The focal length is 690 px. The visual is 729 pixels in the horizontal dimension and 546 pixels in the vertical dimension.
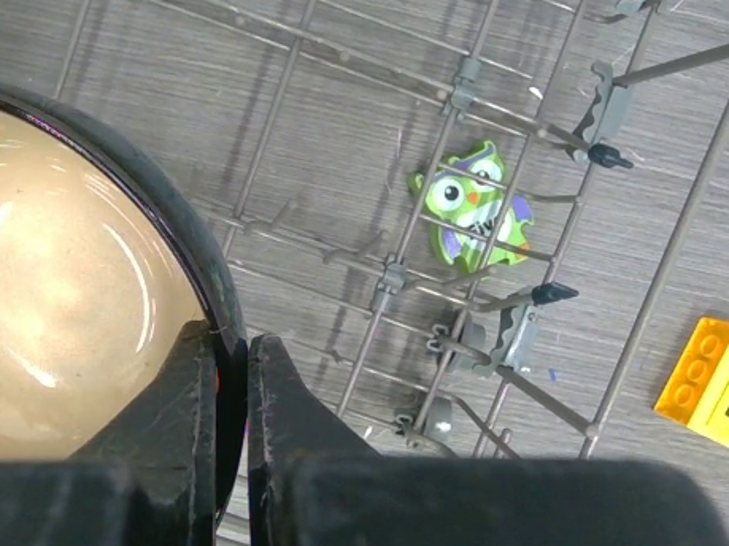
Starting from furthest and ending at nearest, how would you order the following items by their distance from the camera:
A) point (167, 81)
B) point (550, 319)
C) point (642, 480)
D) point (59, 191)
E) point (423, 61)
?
point (550, 319), point (423, 61), point (167, 81), point (59, 191), point (642, 480)

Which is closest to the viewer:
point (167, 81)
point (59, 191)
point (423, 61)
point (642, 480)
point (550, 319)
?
point (642, 480)

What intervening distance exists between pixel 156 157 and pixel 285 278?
10.1 cm

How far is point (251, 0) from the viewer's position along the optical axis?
1.230 ft

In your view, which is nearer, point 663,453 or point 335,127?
point 335,127

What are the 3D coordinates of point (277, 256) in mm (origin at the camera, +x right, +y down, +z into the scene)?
(-51, -10, 394)

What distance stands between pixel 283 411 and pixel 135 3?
33.6 cm

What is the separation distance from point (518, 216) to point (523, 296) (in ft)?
0.25

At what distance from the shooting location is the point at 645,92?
1.390 feet

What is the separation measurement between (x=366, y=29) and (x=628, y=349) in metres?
0.23

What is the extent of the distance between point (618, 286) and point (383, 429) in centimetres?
16.2

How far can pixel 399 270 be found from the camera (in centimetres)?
40.3

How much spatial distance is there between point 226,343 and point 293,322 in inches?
10.82

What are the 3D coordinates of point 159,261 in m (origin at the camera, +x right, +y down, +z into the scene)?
(-0.047, -0.003, 0.151)

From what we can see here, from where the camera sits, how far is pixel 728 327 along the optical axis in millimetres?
423

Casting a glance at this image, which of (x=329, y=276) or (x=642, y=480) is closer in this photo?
(x=642, y=480)

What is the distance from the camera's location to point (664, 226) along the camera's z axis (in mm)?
435

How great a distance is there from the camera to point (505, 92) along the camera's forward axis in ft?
1.34

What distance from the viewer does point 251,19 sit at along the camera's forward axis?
1.228 feet

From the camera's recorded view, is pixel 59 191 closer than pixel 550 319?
Yes

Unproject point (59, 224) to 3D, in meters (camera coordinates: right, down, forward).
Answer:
(-0.071, -0.011, 0.152)

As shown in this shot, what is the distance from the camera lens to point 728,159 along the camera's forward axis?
0.44 metres

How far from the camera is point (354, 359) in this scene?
40.9 cm
